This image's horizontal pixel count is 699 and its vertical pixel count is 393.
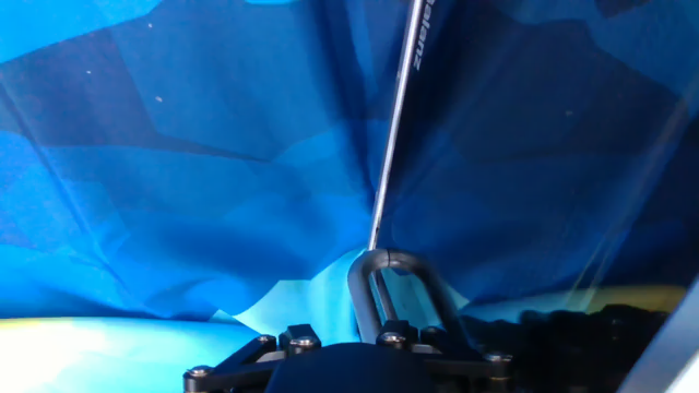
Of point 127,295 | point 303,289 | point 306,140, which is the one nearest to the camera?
point 306,140

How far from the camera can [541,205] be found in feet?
1.43

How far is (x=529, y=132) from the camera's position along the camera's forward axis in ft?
1.28

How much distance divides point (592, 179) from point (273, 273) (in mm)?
287

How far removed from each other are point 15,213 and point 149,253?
0.09 m

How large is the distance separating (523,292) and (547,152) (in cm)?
15.9

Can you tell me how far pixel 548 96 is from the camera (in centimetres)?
37.6

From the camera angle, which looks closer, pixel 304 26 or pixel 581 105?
pixel 304 26

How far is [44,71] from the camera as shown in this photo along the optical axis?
0.958 ft

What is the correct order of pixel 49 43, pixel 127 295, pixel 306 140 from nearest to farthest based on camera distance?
pixel 49 43, pixel 306 140, pixel 127 295

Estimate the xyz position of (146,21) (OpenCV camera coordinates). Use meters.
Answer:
(-0.121, -0.107, 0.290)

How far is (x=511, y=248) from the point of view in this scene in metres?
0.46

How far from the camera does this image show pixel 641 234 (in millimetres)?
488

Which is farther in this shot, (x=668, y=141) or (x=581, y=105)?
(x=668, y=141)

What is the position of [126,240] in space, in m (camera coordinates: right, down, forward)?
(-0.165, 0.027, 0.360)

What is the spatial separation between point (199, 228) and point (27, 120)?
13.1cm

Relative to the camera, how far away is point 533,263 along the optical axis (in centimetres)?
47.5

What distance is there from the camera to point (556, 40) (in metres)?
0.35

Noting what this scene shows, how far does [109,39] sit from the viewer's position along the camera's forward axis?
29.2 centimetres

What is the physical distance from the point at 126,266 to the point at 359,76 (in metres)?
0.22

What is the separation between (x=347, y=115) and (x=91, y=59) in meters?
0.16

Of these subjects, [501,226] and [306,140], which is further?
[501,226]

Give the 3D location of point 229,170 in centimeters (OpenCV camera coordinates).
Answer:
(-9.0, -2.4, 35.8)
